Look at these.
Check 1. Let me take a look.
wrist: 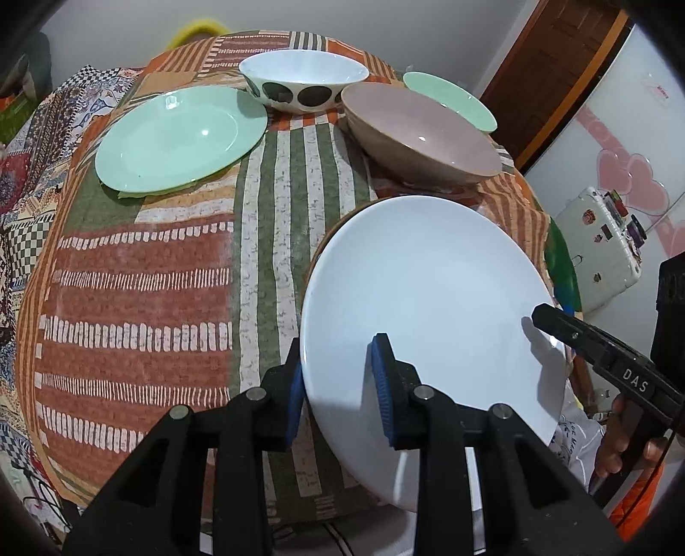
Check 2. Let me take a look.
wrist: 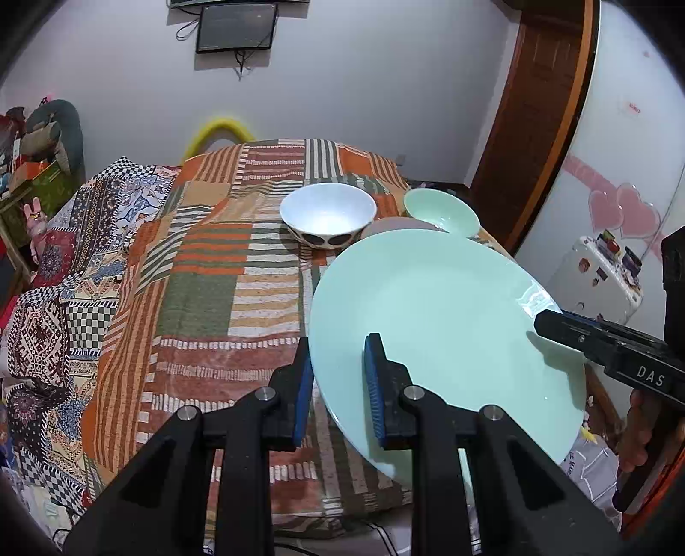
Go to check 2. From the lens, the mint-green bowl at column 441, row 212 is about 19 inches away.
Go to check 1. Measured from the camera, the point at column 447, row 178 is 7 inches away.
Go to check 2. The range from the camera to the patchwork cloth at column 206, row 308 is 12 inches.
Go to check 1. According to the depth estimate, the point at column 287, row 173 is 7 inches from the camera.
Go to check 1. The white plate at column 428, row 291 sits 6 inches from the camera.
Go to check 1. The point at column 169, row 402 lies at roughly 4 inches from the camera.
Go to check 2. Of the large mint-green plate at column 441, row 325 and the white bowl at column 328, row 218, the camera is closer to the large mint-green plate.
